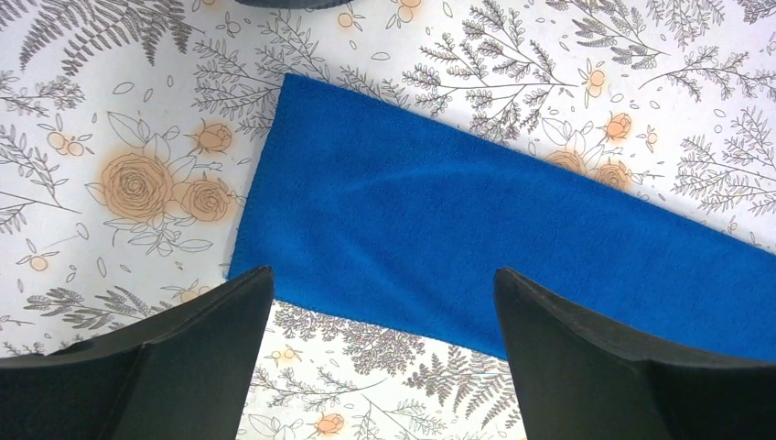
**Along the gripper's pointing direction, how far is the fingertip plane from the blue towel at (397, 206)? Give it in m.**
Approx. 0.098 m.

